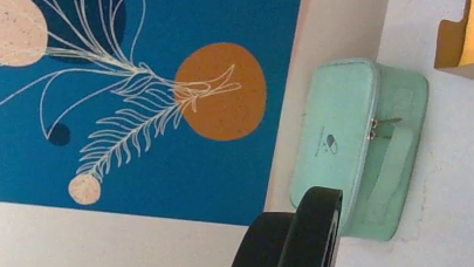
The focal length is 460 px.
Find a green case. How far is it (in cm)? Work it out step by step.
Pixel: (356, 94)
Edge pixels: (340, 232), (375, 63)
Size in the image = √((375 − 340)² + (232 − 63)²) = 173 px
True size ≈ 23.4 cm
Distance from the camera = focal length × true size ÷ size in the image = 460 × 23.4 ÷ 173 = 62.2 cm
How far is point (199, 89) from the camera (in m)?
0.760
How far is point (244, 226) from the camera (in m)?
0.828
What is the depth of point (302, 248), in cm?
9.7
